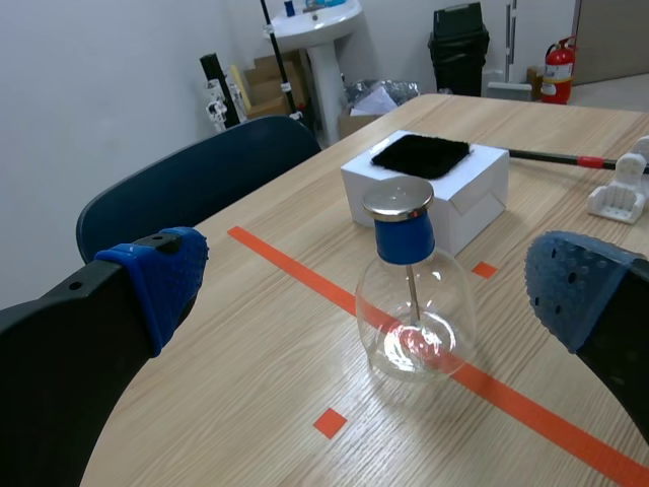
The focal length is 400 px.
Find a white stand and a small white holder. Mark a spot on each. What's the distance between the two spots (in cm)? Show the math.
White stand: at (330, 86), depth ~ 236.4 cm
Small white holder: at (619, 202), depth ~ 42.5 cm
Gap across the image ~ 97.1 cm
Depth gap = 236.4 - 42.5 = 193.9 cm
Total distance = sqrt(gap across the image**2 + depth gap**2) = sqrt(97.1**2 + 193.9**2) = 216.9 cm
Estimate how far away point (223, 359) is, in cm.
38.5
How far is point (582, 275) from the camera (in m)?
0.087
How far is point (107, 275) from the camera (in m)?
0.078
